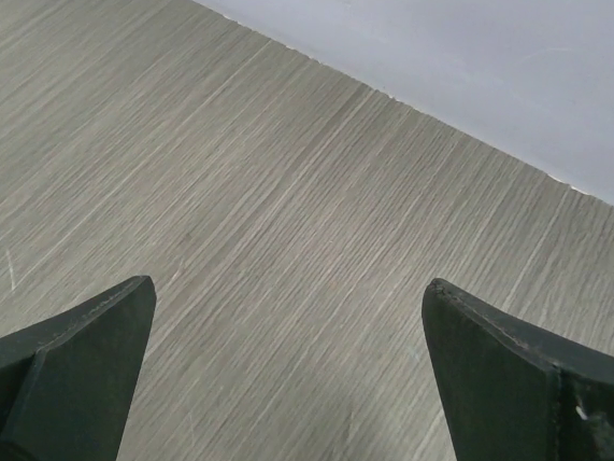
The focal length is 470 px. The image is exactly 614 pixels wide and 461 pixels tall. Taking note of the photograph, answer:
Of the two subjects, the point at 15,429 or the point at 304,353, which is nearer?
the point at 15,429

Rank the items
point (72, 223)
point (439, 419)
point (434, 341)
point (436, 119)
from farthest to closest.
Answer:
1. point (436, 119)
2. point (72, 223)
3. point (439, 419)
4. point (434, 341)

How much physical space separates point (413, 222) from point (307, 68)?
14.2 cm

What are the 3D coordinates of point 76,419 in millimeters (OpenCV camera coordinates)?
(-49, 40, 97)

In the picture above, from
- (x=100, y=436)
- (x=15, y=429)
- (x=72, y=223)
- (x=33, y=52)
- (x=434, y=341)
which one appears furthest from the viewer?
(x=33, y=52)

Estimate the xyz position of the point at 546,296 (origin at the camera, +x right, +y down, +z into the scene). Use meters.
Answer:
(0.126, 0.035, 0.246)

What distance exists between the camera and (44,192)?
286mm

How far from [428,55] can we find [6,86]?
11.84 inches

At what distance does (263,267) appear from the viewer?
0.845 ft

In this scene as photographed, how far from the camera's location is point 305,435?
0.21 metres

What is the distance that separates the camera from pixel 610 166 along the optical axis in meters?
0.28

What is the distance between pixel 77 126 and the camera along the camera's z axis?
0.31 meters

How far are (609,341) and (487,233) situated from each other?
0.08m

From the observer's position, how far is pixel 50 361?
0.282ft

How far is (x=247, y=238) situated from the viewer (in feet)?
0.87

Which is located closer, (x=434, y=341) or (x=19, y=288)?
(x=434, y=341)

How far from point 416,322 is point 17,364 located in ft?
0.64

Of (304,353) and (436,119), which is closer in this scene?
(304,353)

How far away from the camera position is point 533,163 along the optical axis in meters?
0.29

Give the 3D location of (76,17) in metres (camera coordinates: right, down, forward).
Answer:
(-0.187, -0.173, 0.370)

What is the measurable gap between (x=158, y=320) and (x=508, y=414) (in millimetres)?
193

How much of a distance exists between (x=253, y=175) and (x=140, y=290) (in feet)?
0.53

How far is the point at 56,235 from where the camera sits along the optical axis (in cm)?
27.0
